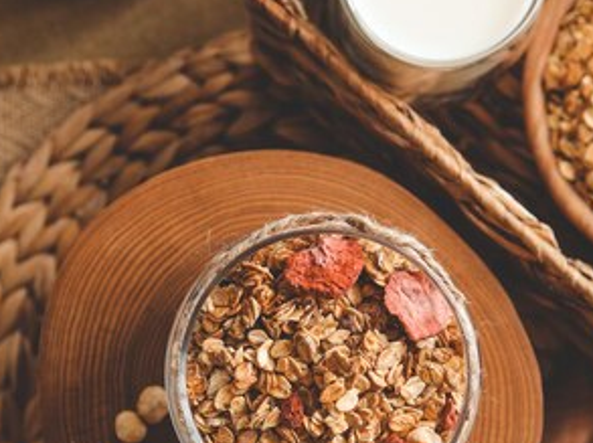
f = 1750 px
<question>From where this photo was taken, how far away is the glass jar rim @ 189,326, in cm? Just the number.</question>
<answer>59.0</answer>
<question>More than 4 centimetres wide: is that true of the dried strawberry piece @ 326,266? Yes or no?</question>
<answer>no</answer>
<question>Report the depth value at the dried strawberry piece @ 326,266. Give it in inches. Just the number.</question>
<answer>22.9</answer>
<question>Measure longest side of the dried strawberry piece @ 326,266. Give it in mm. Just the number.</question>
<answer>29</answer>
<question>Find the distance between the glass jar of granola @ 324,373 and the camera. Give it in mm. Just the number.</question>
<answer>585</answer>
